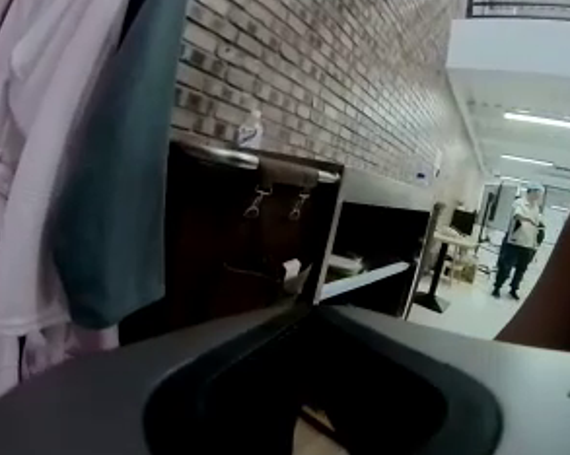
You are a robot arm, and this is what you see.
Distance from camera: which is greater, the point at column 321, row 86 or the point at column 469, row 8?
My answer is the point at column 469, row 8.
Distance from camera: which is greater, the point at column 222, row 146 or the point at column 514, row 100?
My answer is the point at column 514, row 100.
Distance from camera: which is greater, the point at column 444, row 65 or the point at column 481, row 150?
My answer is the point at column 481, row 150.
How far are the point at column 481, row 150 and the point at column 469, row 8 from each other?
Roughly 3.09 metres in a straight line.
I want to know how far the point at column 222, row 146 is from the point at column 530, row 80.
Roughly 3.25 metres in a straight line.
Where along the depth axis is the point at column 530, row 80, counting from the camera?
I'd estimate 2.19 metres.
